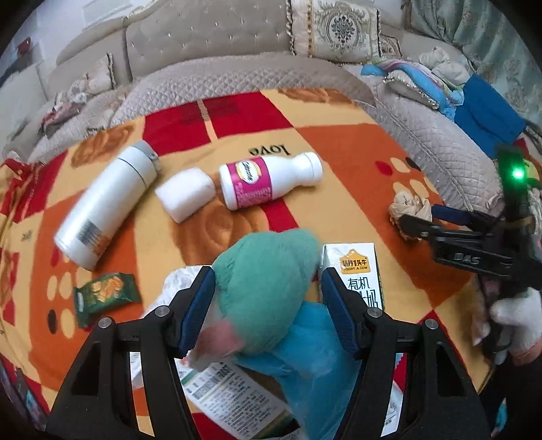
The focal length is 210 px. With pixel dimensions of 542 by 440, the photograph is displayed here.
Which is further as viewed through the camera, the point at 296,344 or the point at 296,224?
the point at 296,224

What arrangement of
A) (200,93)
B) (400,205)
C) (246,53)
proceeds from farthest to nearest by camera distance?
(246,53)
(200,93)
(400,205)

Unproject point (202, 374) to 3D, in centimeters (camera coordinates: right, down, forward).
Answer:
(-4.9, 11.3, 11.7)

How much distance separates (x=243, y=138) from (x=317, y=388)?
31.5cm

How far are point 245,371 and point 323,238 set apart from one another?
0.147 meters

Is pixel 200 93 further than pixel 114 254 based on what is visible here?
Yes

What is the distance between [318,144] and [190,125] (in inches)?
8.86

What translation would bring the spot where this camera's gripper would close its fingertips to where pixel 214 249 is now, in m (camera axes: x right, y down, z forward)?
(-0.054, -0.006, 0.074)

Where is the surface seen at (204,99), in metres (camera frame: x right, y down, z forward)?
(-0.141, -0.269, 0.389)

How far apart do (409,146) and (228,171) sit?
3.234 feet

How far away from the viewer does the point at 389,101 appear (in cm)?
85.0

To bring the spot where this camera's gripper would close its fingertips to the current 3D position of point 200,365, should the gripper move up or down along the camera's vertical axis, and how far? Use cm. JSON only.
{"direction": "down", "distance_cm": 5.0}

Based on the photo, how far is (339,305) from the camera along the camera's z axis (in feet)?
0.279

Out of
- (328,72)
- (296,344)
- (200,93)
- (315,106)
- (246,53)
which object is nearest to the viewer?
(296,344)

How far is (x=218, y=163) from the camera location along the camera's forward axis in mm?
271

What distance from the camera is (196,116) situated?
1.141 feet

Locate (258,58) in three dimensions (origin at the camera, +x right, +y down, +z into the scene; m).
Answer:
(-0.053, -0.927, 0.922)

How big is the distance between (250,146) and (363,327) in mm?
276

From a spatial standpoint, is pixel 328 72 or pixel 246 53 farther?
pixel 246 53

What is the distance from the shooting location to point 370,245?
16.7 centimetres

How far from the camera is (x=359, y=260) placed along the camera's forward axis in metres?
0.159

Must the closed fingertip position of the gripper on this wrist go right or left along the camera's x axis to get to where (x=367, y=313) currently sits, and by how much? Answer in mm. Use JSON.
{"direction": "right", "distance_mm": 41}

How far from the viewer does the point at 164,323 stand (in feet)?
0.223

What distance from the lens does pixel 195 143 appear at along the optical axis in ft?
0.980

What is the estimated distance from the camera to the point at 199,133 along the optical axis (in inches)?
12.34

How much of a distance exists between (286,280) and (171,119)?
388mm

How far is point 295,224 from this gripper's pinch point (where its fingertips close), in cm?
10.0
